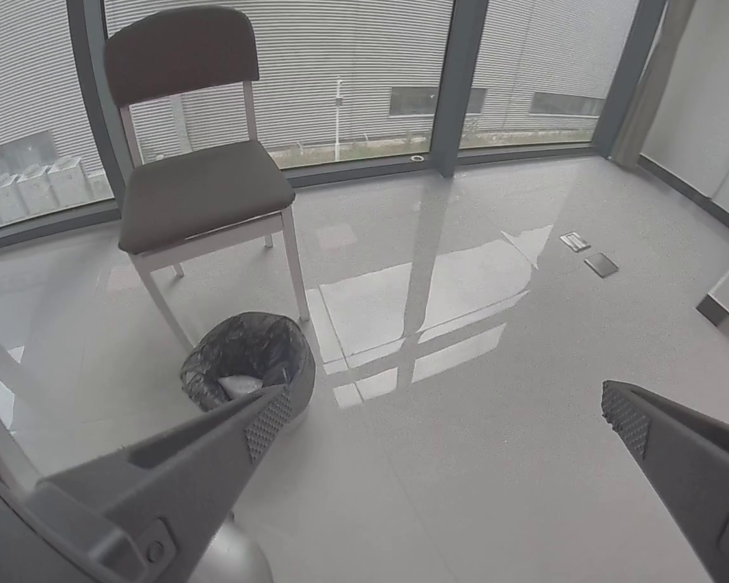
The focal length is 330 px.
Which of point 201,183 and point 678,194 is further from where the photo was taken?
point 678,194

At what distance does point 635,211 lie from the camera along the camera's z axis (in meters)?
1.460

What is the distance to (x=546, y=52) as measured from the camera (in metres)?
1.330

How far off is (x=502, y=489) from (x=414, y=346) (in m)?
0.447

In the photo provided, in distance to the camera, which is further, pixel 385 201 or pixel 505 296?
pixel 385 201

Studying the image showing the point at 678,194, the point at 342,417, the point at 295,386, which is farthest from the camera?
the point at 678,194

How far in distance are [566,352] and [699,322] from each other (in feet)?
2.388

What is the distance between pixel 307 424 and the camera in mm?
823

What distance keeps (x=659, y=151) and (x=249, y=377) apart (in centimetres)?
289.5

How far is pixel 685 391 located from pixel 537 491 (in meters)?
0.652

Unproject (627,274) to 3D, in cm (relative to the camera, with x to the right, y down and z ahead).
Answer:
(111.2, -2.7, 112.7)

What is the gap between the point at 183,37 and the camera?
63.2 cm

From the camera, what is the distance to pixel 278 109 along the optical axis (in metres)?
1.268

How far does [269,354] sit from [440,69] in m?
1.421

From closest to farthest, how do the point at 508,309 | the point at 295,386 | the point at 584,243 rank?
the point at 295,386 → the point at 508,309 → the point at 584,243

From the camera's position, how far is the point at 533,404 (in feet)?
2.702

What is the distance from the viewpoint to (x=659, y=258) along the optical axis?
1189 mm

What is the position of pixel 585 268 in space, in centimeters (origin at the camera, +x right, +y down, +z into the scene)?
(89.9, -6.6, 115.7)

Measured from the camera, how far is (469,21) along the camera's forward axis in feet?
3.399

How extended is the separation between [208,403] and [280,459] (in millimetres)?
245

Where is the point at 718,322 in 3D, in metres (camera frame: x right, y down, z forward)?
(1.433, 0.215, 0.889)

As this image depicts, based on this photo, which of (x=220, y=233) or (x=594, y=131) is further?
(x=594, y=131)

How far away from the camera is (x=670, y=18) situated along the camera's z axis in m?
1.020
